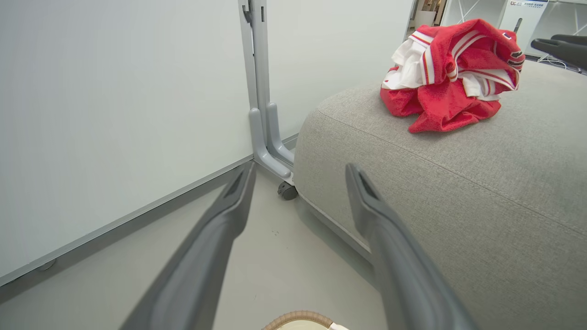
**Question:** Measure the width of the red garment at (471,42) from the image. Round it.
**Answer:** 14 cm

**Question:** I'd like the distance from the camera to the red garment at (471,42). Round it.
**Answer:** 31 cm

